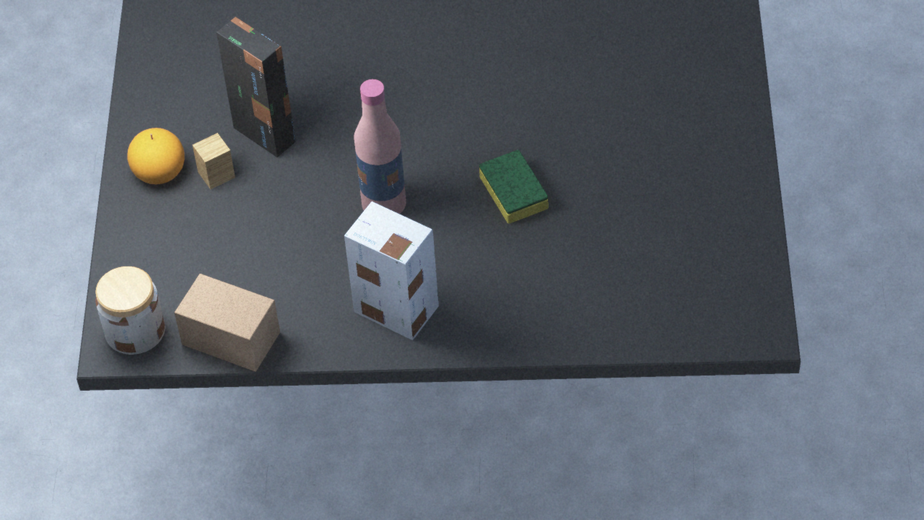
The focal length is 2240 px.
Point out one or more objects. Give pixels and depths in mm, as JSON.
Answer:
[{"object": "bottle", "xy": [379, 152], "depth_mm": 2891}]

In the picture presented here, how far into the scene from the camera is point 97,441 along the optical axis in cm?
359.1

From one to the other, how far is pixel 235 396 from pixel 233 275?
2.339 feet

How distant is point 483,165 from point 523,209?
90 mm

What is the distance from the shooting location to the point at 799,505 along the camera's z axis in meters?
3.47

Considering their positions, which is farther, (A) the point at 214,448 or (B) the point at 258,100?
(A) the point at 214,448

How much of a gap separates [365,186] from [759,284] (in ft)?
1.75

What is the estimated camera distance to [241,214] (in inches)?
118.73

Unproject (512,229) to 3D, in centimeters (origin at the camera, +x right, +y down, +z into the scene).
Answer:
(6.7, -4.1, 298.3)

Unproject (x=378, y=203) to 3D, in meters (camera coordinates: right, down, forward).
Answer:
(-0.111, -0.075, 2.973)

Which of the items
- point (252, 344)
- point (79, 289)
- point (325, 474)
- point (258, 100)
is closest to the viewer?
point (252, 344)

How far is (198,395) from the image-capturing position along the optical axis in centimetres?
363.8

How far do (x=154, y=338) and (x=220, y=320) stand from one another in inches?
4.15

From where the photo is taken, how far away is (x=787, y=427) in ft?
11.67

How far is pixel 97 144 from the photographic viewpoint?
397.5cm

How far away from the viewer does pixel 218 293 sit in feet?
9.34

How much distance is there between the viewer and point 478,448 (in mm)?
3556

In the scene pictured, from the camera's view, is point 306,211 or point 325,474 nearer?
point 306,211
